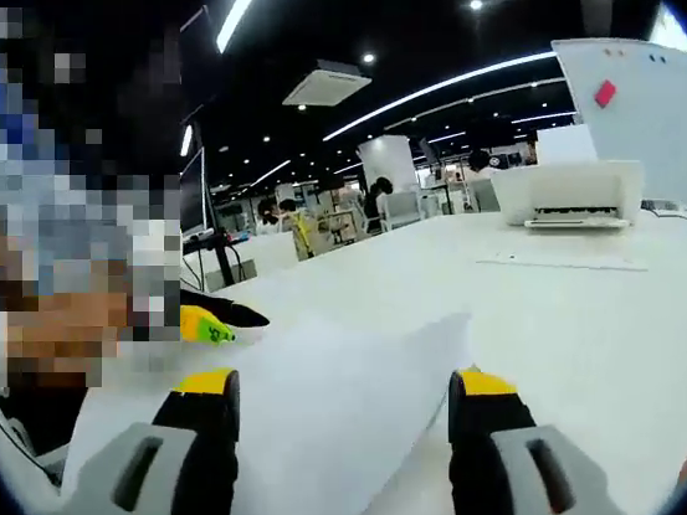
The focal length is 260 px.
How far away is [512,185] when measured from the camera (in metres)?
0.53

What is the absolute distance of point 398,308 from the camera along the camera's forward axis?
29.2 centimetres

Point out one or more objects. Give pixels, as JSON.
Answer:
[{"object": "printer", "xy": [565, 194]}]

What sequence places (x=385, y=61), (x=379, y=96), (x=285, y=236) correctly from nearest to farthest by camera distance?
(x=285, y=236)
(x=385, y=61)
(x=379, y=96)

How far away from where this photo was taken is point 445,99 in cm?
431.2

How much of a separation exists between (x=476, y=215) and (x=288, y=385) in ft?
3.00

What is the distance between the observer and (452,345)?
0.19 meters

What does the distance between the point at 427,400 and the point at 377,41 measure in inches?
139.25

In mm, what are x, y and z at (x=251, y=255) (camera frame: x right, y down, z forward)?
(-718, -19, 1961)

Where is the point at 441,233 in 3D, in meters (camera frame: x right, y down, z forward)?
(0.271, -0.065, 0.685)

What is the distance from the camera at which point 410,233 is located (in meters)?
0.78

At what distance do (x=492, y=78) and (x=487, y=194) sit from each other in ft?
10.08

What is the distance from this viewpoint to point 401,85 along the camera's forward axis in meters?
3.57

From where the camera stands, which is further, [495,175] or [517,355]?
[495,175]

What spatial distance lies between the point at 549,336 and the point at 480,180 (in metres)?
2.33

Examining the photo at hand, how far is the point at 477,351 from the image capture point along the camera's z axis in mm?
175

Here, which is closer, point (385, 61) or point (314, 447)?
point (314, 447)

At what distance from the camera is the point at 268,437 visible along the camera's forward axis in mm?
133
